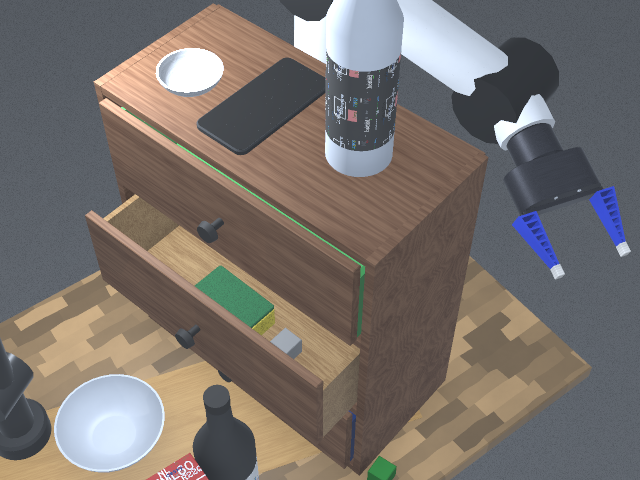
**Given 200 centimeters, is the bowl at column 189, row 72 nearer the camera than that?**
yep

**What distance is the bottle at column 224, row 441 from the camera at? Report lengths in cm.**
112.2 centimeters

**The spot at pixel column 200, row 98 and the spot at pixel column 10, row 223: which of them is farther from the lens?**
the spot at pixel column 10, row 223

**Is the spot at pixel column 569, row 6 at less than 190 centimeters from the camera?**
nope

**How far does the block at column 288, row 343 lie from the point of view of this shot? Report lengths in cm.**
124.7 centimeters

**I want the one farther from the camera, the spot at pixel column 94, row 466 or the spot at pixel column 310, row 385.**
the spot at pixel column 94, row 466

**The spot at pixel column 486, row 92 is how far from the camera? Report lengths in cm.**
123.0 centimeters

